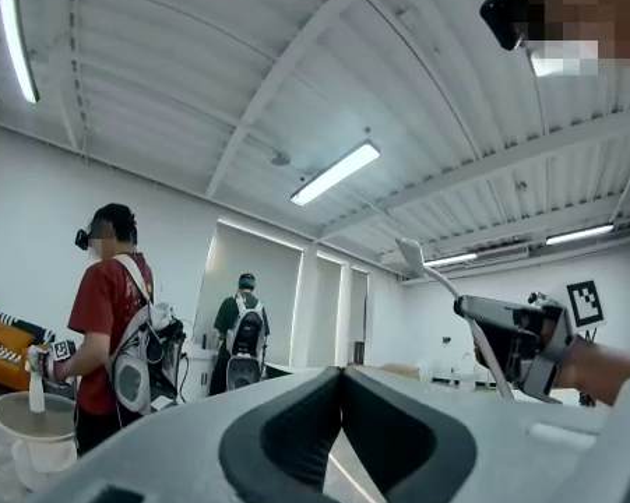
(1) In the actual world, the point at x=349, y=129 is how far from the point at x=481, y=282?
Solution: 4.11m
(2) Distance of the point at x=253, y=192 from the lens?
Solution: 2.91m
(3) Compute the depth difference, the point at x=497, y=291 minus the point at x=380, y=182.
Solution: 0.91m
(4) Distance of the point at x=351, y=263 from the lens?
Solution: 4.44m
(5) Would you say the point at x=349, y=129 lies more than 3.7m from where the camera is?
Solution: No
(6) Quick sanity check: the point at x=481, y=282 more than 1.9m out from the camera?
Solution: Yes
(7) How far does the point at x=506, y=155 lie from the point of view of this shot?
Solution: 1.50m
